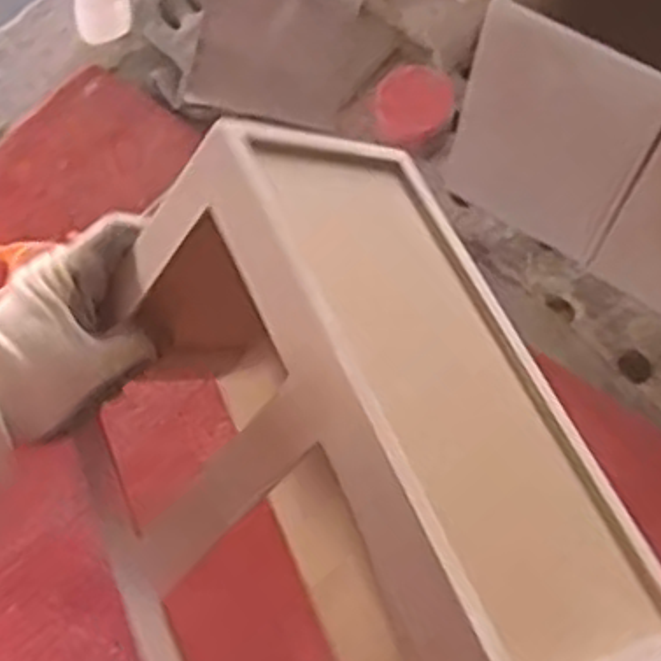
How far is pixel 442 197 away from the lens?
2.609ft

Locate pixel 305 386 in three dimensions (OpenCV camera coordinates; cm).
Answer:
(-1.0, 2.2, 40.9)

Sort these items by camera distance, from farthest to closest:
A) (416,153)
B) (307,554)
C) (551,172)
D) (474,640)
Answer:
(416,153), (551,172), (307,554), (474,640)

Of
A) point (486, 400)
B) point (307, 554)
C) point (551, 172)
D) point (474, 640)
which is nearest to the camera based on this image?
point (474, 640)

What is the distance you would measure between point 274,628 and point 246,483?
216mm

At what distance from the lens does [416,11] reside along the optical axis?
825 mm

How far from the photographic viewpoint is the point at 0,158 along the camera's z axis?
773 mm

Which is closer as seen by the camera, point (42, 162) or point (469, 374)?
point (469, 374)

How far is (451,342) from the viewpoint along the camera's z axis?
1.542 feet

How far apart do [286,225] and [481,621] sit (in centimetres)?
18.4

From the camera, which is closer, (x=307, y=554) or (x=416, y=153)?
(x=307, y=554)

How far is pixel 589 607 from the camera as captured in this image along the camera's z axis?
41.1cm

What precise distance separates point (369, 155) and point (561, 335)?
28.4 cm

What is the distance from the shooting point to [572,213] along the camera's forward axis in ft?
2.384

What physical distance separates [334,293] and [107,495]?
0.543 ft

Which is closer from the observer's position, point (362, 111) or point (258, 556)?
point (258, 556)

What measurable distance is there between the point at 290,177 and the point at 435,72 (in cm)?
35.9

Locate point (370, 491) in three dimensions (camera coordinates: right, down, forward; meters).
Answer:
(0.015, 0.061, 0.392)

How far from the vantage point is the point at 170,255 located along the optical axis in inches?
19.21

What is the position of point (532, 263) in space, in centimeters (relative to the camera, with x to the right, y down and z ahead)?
(14.9, -5.0, 76.4)

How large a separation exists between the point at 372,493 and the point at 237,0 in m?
0.509

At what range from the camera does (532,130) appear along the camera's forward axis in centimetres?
68.7

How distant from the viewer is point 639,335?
0.751 meters
